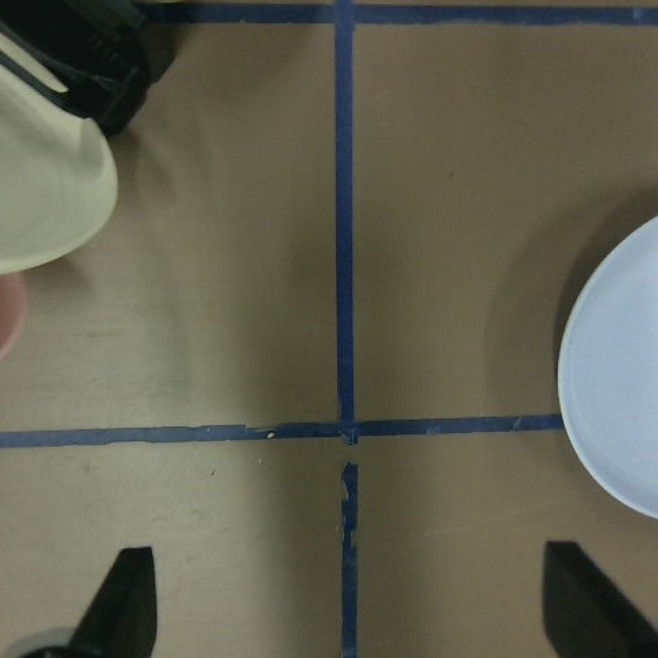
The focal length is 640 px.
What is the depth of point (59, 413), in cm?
37.8
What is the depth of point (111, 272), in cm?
36.5
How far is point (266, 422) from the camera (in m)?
0.39
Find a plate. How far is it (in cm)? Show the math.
Location: (644, 342)
Endpoints: (643, 225), (643, 512)
Size in pixels = 512 − 225 = 287 px
Physical size ≈ 17.2 cm
Distance = focal length × physical size / size in pixels = 640 × 17.2 / 287 = 38.4 cm
